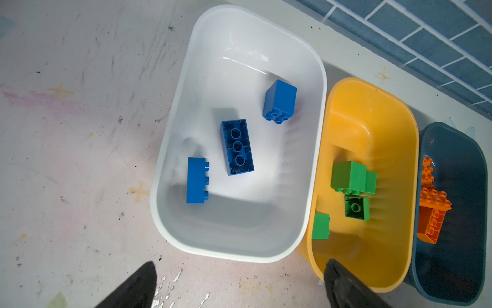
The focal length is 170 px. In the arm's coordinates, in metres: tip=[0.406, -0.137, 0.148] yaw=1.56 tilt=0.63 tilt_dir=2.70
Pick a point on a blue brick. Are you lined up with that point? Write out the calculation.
Blue brick: pixel (234, 136)
Spot straight below the gripper: (208, 219)
Offset right in the image ≈ 0.031 m
Offset up in the image ≈ 0.098 m
Image right, in the arm's axes = (cos(yaw), sin(yaw)) = (cos(1.56), sin(1.56)) = (0.011, 1.000)
Image up, in the arm's axes = (-sin(yaw), cos(yaw)) = (-1.000, 0.011)
Move = offset right × image right + offset up × image up = 0.031 × (0.011, 1.000) + 0.098 × (-1.000, 0.011) = (-0.098, 0.032) m
Goal = tip + move = (0.406, -0.137) + (-0.098, 0.032) = (0.308, -0.105) m
Distance to move = √((-0.098)² + 0.032²) = 0.103 m
Lined up (within 0.02 m)? 0.103 ≥ 0.02, so no
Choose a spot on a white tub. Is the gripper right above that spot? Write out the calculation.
White tub: pixel (250, 221)
Spot straight below the gripper: (208, 219)
Offset right in the image ≈ 0.056 m
Offset up in the image ≈ -0.006 m
Image right, in the arm's axes = (cos(yaw), sin(yaw)) = (cos(1.56), sin(1.56)) = (0.011, 1.000)
Image up, in the arm's axes = (-sin(yaw), cos(yaw)) = (-1.000, 0.011)
Move = offset right × image right + offset up × image up = 0.056 × (0.011, 1.000) + (-0.006) × (-1.000, 0.011) = (0.007, 0.056) m
Goal = tip + move = (0.406, -0.137) + (0.007, 0.056) = (0.413, -0.081) m
Distance to move = √(0.007² + 0.056²) = 0.056 m
Lined up (within 0.02 m)? 0.056 ≥ 0.02, so no
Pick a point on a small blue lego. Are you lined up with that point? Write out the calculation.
Small blue lego: pixel (279, 106)
Spot straight below the gripper: (208, 219)
Offset right in the image ≈ 0.086 m
Offset up in the image ≈ 0.135 m
Image right, in the arm's axes = (cos(yaw), sin(yaw)) = (cos(1.56), sin(1.56)) = (0.011, 1.000)
Image up, in the arm's axes = (-sin(yaw), cos(yaw)) = (-1.000, 0.011)
Move = offset right × image right + offset up × image up = 0.086 × (0.011, 1.000) + 0.135 × (-1.000, 0.011) = (-0.134, 0.087) m
Goal = tip + move = (0.406, -0.137) + (-0.134, 0.087) = (0.272, -0.050) m
Distance to move = √((-0.134)² + 0.087²) = 0.160 m
Lined up (within 0.02 m)? 0.160 ≥ 0.02, so no
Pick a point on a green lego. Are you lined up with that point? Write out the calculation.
Green lego: pixel (321, 218)
Spot straight below the gripper: (208, 219)
Offset right in the image ≈ 0.146 m
Offset up in the image ≈ -0.002 m
Image right, in the arm's axes = (cos(yaw), sin(yaw)) = (cos(1.56), sin(1.56)) = (0.011, 1.000)
Image up, in the arm's axes = (-sin(yaw), cos(yaw)) = (-1.000, 0.011)
Move = offset right × image right + offset up × image up = 0.146 × (0.011, 1.000) + (-0.002) × (-1.000, 0.011) = (0.004, 0.146) m
Goal = tip + move = (0.406, -0.137) + (0.004, 0.146) = (0.410, 0.009) m
Distance to move = √(0.004² + 0.146²) = 0.146 m
Lined up (within 0.02 m)? 0.146 ≥ 0.02, so no
